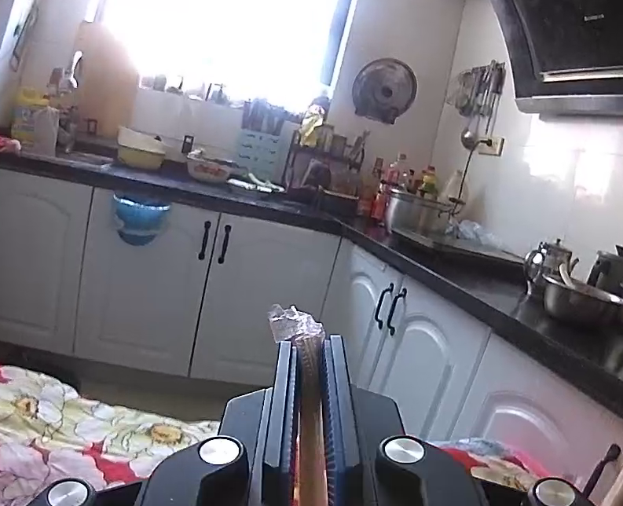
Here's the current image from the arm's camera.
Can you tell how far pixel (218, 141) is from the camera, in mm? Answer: 1983
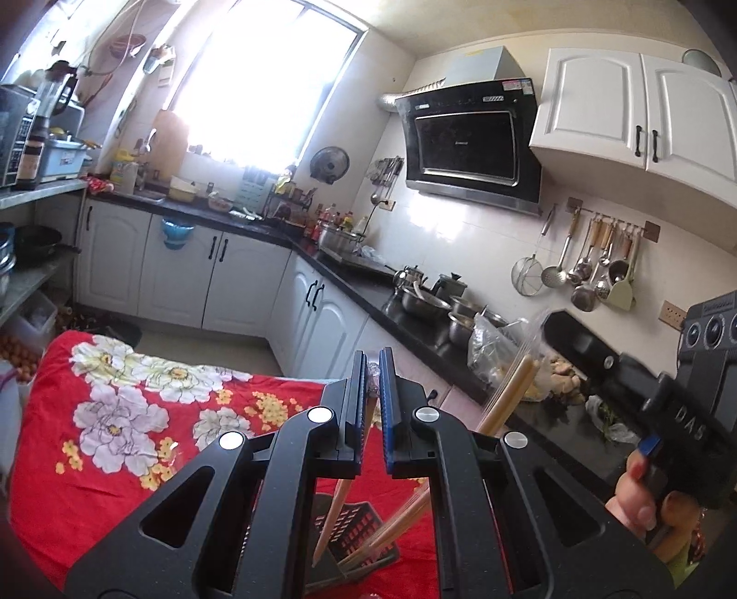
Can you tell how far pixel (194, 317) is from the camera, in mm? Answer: 1407
